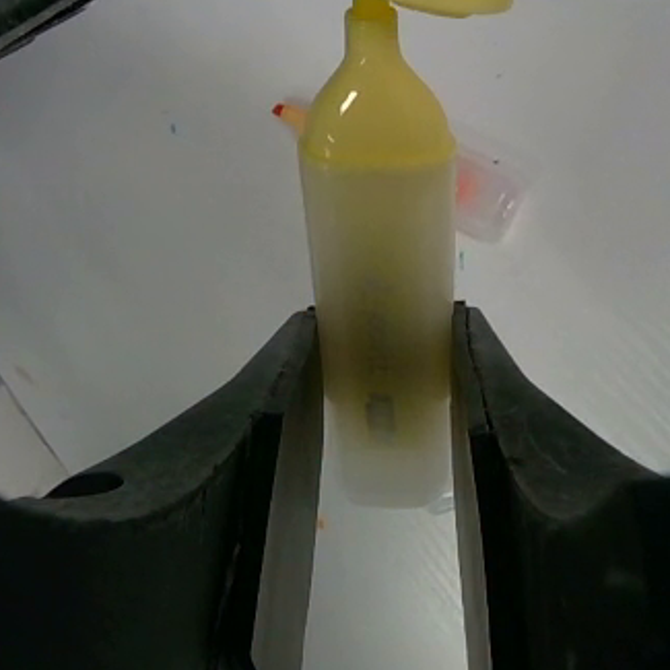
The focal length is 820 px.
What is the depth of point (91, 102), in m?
0.347
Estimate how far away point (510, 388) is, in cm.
10.2
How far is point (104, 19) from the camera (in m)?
0.349
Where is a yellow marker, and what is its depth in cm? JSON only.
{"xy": [376, 143], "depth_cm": 11.5}
